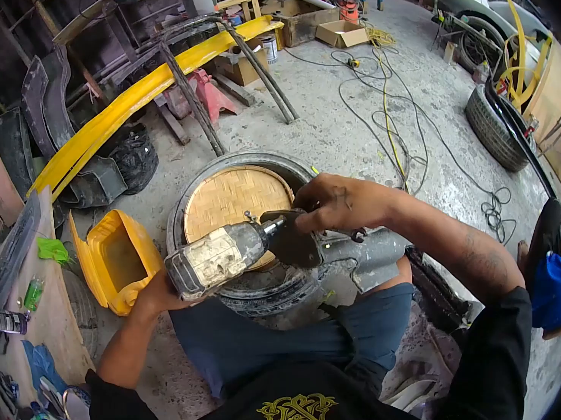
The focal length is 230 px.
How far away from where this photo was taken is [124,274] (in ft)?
2.658

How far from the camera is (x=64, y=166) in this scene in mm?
837

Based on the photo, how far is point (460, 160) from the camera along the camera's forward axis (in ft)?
3.591

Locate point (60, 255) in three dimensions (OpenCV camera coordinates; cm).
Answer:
(-68.9, 14.6, 48.1)

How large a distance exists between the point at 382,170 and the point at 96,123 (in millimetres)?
1498

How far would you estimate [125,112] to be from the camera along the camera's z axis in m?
0.952

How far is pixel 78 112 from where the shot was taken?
1211 millimetres

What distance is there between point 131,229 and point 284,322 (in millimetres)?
708

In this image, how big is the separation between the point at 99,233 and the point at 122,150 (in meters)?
0.511

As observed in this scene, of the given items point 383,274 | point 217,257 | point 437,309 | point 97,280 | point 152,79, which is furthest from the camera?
point 152,79

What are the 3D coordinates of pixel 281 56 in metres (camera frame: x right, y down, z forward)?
(0.048, -1.217, 1.568)

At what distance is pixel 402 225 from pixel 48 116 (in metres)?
1.563

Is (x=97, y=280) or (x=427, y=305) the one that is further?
(x=427, y=305)

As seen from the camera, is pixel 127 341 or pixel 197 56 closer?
pixel 127 341

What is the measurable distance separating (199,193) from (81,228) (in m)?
1.052

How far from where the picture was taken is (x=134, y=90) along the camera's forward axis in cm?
97.0

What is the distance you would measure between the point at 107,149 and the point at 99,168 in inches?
7.35

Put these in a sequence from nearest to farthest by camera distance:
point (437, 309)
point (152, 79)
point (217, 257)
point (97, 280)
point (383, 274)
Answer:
point (217, 257) < point (383, 274) < point (97, 280) < point (437, 309) < point (152, 79)

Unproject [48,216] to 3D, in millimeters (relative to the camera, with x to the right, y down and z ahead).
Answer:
(-848, 19, 542)

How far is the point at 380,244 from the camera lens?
0.410 metres

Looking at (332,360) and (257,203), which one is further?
(257,203)

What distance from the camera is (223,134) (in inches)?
49.07

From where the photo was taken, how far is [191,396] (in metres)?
0.699
